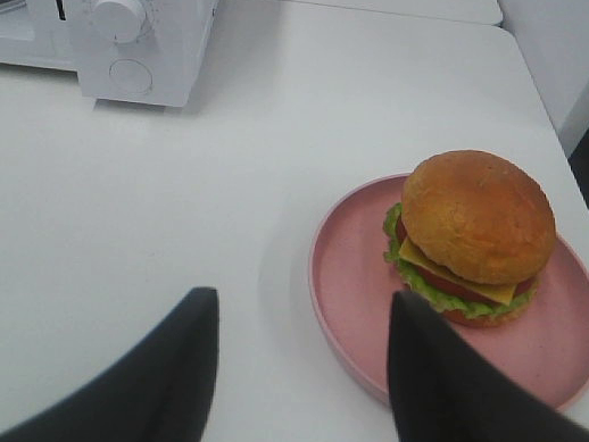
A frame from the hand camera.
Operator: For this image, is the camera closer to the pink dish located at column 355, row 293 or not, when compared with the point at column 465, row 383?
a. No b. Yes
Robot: a.
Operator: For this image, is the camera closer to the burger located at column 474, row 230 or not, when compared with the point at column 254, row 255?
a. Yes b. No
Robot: a.
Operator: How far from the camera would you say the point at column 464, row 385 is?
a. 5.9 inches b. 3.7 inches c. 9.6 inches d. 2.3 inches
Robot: b.
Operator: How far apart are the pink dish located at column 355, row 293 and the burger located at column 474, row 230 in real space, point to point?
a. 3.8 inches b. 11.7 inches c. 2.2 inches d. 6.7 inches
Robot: a.
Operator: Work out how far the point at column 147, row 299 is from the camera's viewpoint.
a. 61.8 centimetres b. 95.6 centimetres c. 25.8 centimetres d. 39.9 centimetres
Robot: d.
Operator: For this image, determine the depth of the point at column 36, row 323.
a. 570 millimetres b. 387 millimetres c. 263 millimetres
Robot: b.
